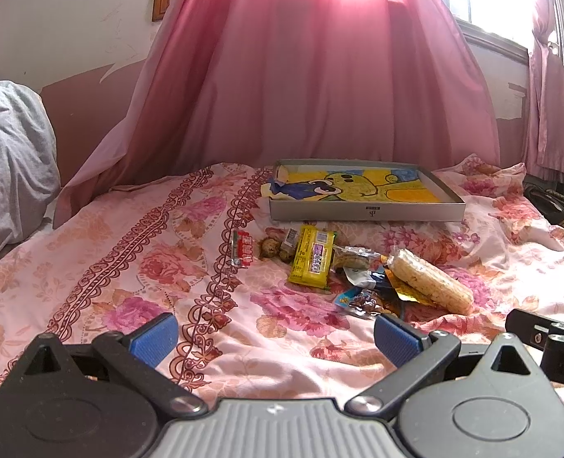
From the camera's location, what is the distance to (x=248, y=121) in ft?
2.652

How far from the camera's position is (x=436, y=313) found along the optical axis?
0.361 m

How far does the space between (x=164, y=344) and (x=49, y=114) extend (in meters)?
1.252

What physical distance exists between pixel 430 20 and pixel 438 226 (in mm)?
543

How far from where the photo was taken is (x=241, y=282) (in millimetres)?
418

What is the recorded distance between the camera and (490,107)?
60.5cm

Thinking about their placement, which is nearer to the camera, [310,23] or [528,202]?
[528,202]

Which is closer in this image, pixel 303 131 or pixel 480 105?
pixel 480 105

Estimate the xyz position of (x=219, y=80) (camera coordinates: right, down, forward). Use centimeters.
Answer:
(-15.6, -37.8, 70.0)

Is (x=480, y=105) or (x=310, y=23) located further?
(x=310, y=23)

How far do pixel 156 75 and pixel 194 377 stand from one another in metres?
0.646

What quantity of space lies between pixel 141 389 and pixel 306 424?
4.1 centimetres

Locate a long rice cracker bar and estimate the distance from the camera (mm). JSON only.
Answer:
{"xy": [429, 278], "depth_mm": 361}

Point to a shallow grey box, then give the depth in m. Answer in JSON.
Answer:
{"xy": [364, 214], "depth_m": 0.495}

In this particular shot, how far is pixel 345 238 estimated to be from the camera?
49.6 cm

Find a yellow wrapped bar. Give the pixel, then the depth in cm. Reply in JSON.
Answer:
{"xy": [312, 258], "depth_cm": 43.8}

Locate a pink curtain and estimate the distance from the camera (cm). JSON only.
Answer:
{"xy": [315, 78], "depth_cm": 79.3}

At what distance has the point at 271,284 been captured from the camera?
40.9cm

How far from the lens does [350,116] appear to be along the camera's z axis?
2.696 feet

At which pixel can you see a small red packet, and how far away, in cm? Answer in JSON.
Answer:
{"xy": [242, 246], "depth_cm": 47.5}

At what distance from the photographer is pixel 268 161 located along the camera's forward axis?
2.975 ft

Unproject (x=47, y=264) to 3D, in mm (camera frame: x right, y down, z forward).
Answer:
(-372, 53, 377)
